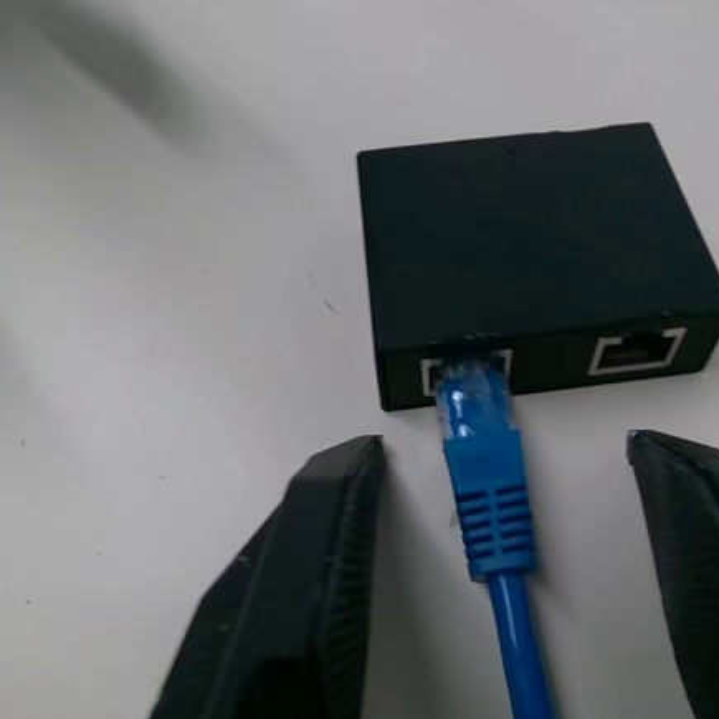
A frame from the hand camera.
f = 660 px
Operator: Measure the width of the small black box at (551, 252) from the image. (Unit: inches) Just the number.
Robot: 2.1
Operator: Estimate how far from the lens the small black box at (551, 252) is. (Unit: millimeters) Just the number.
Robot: 102
